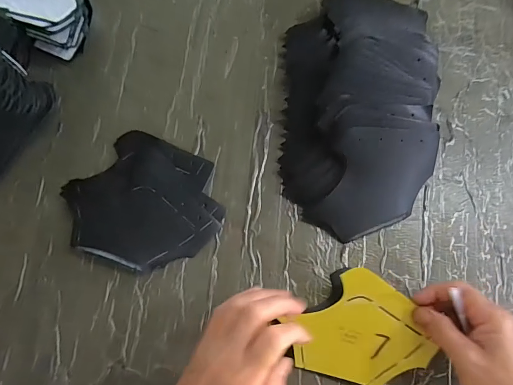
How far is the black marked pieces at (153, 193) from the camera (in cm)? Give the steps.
Endpoints: (67, 207), (224, 207)
Real size ≈ 15.8 cm
Apparent size = 224 − 67 = 157 px
Focal length ≈ 360 px
Distance = focal length × real size ÷ apparent size = 360 × 15.8 ÷ 157 = 36.2 cm
